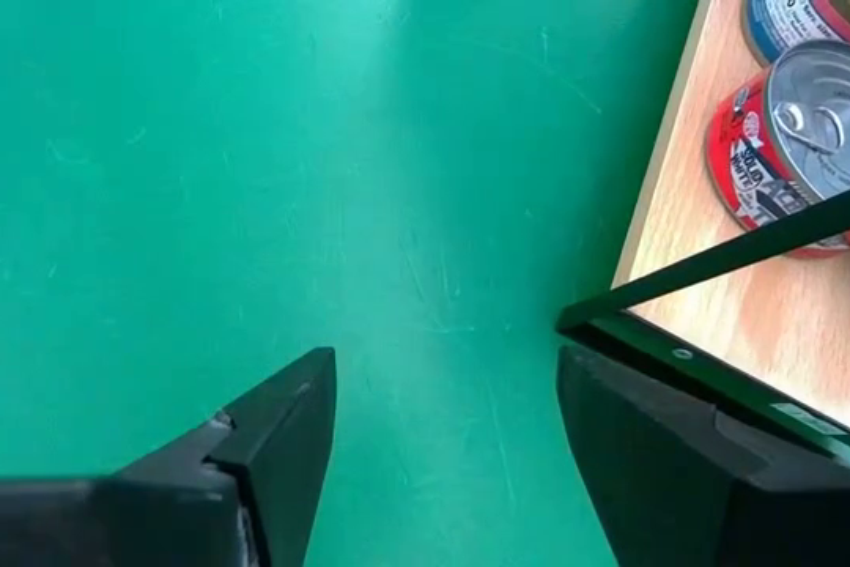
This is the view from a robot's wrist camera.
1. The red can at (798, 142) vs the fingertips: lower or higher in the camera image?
In the camera image, the red can at (798, 142) appears higher than the fingertips.
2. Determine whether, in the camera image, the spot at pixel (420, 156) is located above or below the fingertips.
In the camera image, the spot at pixel (420, 156) is above the fingertips.
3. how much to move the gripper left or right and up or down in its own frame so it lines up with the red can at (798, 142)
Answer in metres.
Aligning the claw with the red can at (798, 142) in the gripper's frame takes 0.136 metres to the right and 0.039 metres up.
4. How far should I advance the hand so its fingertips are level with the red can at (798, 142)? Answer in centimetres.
That'd be 9.6 centimetres.
